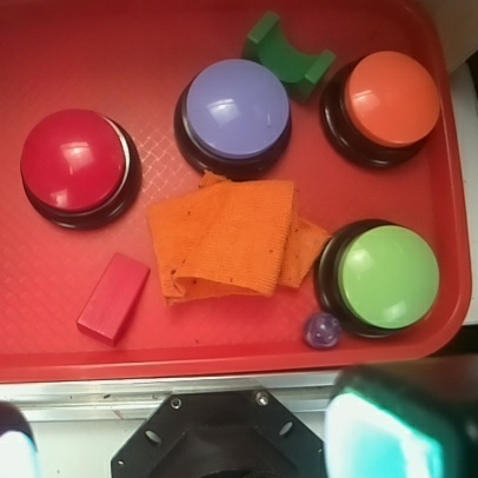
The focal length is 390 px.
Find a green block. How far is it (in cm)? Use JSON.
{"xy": [289, 53], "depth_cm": 28.6}
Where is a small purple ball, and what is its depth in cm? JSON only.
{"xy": [322, 331], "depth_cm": 27.8}
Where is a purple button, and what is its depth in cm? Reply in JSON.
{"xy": [237, 114], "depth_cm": 26.8}
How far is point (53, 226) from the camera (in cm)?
30.4
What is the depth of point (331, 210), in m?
0.298
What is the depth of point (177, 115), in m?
0.288
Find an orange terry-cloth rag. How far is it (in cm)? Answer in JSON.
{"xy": [231, 239], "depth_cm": 25.4}
